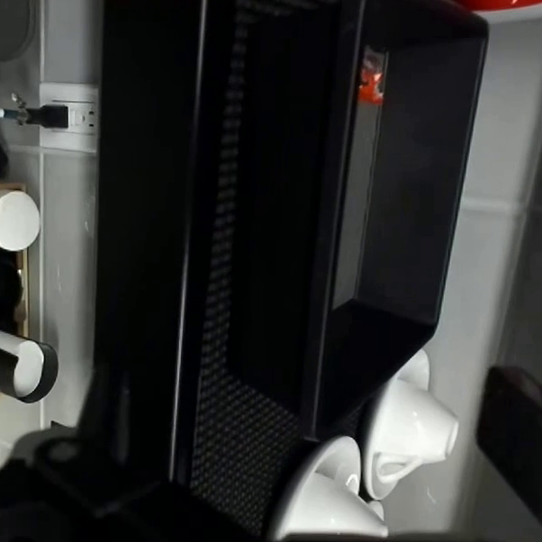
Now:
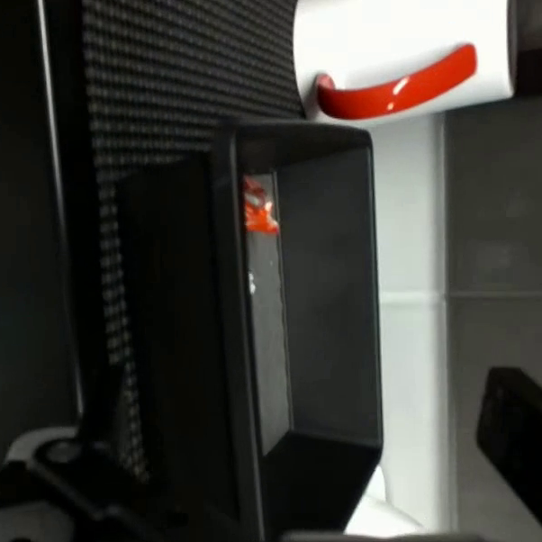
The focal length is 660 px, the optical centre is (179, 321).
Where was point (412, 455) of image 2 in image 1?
[462, 357]
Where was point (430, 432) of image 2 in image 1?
[484, 338]
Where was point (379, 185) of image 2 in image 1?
[485, 89]
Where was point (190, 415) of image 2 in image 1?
[279, 239]
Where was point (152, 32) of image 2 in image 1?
out of view
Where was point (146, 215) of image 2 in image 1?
[272, 57]
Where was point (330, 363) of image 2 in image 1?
[404, 244]
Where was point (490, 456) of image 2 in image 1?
on the gripper
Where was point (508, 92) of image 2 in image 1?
out of view
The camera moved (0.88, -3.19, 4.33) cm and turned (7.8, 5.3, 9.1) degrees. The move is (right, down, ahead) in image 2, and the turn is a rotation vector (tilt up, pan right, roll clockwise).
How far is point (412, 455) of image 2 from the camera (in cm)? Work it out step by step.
Match in image 1: (462, 357)
Lens distortion: small
Without the rotation = (462, 357) rotated by (-7.8, -5.3, -9.1) degrees = (404, 405)
Disparity in y = 405 − 455 = -50 px
Pixels from centre = 405 − 321 = 84 px
Depth = (focal length × move down − pixels from centre × move ahead) ÷ disparity = (660 × (-3.19) − 84 × 4.33) ÷ (-50) = (-2105.4 − 363.72) ÷ (-50) = -2469.12 ÷ (-50) = 49.4 cm
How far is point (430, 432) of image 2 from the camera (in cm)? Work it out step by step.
Match in image 1: (484, 338)
Lens distortion: small
Without the rotation = (484, 338) rotated by (-7.8, -5.3, -9.1) degrees = (421, 384)
Disparity in y = 384 − 432 = -48 px
Pixels from centre = 384 − 321 = 63 px
Depth = (focal length × move down − pixels from centre × move ahead) ÷ disparity = (660 × (-3.19) − 63 × 4.33) ÷ (-48) = (-2105.4 − 272.79) ÷ (-48) = -2378.19 ÷ (-48) = 49.5 cm
